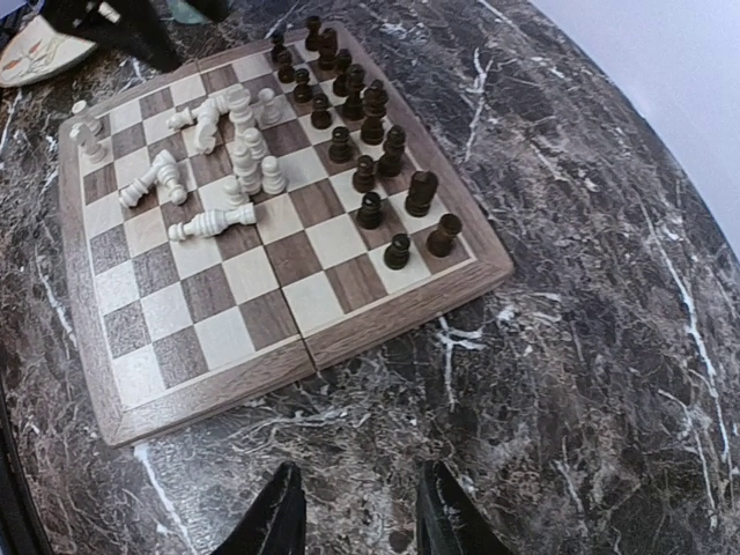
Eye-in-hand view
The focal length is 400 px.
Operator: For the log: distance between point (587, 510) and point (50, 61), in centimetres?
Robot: 69.4 cm
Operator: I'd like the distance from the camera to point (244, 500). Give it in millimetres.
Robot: 213 mm
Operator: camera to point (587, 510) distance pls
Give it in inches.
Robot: 8.7 in
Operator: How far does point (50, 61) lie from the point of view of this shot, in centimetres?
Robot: 32.5 cm
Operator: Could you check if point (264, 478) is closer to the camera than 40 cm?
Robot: Yes
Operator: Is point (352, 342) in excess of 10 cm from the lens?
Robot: Yes
